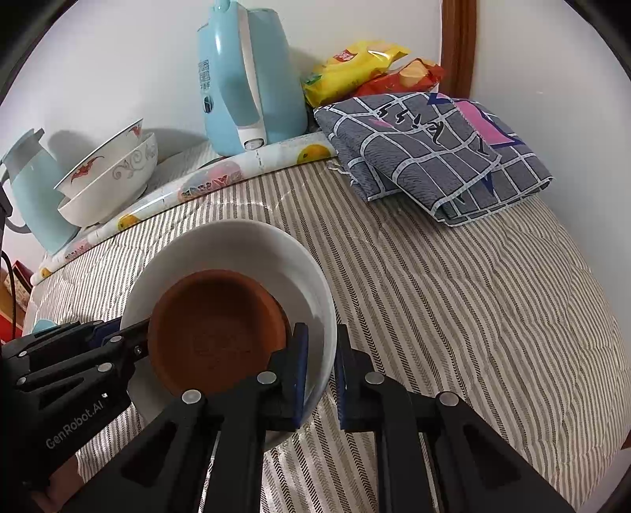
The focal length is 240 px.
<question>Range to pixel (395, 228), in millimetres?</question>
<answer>203 millimeters</answer>
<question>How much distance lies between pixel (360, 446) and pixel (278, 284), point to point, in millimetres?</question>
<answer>109 millimeters</answer>
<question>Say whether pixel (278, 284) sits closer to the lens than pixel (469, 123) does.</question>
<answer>Yep</answer>
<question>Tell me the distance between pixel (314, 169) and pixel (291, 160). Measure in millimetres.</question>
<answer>29 millimeters</answer>
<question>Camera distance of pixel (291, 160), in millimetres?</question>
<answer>251 millimeters</answer>
